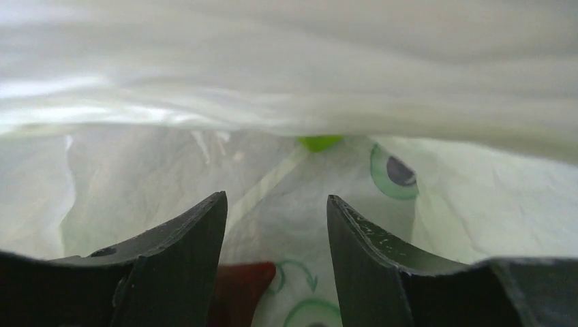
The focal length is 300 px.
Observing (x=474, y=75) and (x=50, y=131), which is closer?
(x=474, y=75)

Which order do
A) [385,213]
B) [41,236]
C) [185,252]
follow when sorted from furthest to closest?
[41,236], [385,213], [185,252]

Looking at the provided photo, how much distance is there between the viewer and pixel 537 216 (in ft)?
0.531

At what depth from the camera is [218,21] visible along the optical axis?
207mm

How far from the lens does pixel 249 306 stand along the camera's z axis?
0.561 feet

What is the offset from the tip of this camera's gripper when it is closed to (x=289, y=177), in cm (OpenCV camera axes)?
(0.7, -1.0, 3.4)

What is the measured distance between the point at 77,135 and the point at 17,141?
4.8cm

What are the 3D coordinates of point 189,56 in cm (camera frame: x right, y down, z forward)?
(-6.9, -7.6, 20.5)

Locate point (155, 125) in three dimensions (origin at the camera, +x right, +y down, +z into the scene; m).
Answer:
(-0.092, -0.028, 0.203)

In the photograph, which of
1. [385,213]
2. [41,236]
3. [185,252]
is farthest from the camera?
[41,236]

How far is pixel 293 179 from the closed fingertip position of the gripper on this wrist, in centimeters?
3.6

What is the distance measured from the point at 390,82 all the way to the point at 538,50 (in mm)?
94

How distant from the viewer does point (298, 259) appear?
17.4 cm

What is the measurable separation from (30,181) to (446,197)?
11.10 inches

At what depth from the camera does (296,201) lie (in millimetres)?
180

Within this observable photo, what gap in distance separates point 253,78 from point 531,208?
0.184m

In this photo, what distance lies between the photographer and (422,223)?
6.91 inches

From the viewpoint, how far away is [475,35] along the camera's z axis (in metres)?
0.189

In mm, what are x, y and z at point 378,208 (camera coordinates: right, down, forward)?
(54, 26, 176)

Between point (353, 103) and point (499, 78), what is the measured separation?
9.2 centimetres

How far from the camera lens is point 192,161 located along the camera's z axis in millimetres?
195

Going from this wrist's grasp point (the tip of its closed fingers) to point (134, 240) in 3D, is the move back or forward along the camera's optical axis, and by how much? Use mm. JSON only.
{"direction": "back", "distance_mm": 64}

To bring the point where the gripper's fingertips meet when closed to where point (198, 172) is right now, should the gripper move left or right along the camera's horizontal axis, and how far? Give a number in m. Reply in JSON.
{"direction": "left", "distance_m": 0.053}

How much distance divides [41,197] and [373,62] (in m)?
0.247

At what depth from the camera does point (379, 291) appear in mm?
63

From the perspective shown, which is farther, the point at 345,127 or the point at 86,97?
the point at 86,97
